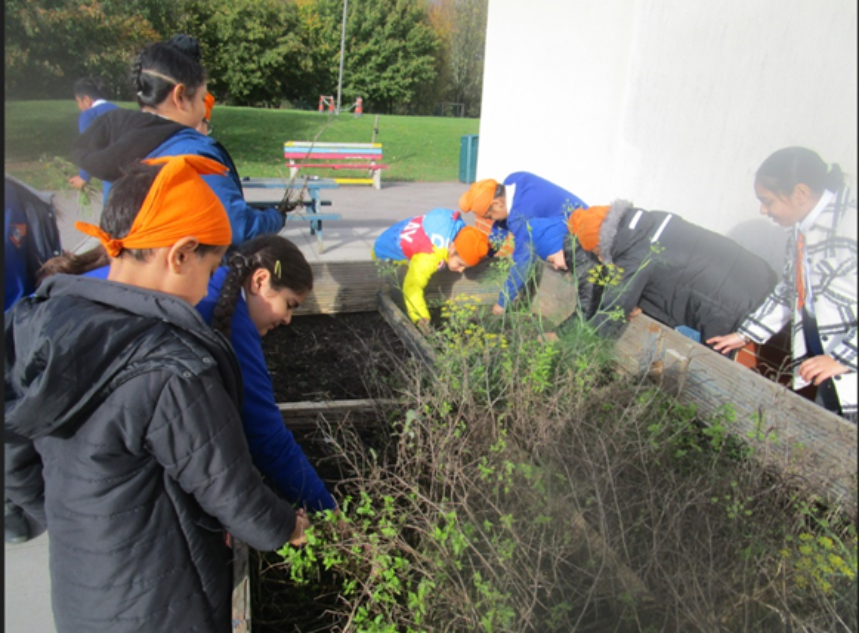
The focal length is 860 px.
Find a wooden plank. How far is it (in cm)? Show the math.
Pixel: (368, 283)
Edges: (311, 292), (497, 283)
Apparent size = √((497 - 311)² + (292 - 283)²) = 186 px
Real size ≈ 92.8 cm
Distance from the camera = focal length × real size / apparent size = 860 × 92.8 / 186 = 429.1 cm
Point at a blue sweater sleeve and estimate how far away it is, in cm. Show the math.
Pixel: (271, 423)
Edges: (235, 306), (309, 509)
Apparent size = √((309 - 235)² + (509 - 306)²) = 216 px
Real size ≈ 47.7 cm
Distance from the camera = focal length × real size / apparent size = 860 × 47.7 / 216 = 189.9 cm
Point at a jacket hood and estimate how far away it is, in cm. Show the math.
Pixel: (96, 349)
Edges: (8, 370), (221, 334)
Apparent size = √((221 - 8)² + (370 - 334)²) = 216 px
Real size ≈ 37.6 cm
Distance from the camera = focal length × real size / apparent size = 860 × 37.6 / 216 = 149.7 cm
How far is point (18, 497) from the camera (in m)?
1.707
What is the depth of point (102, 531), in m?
1.567
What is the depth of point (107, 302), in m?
1.529
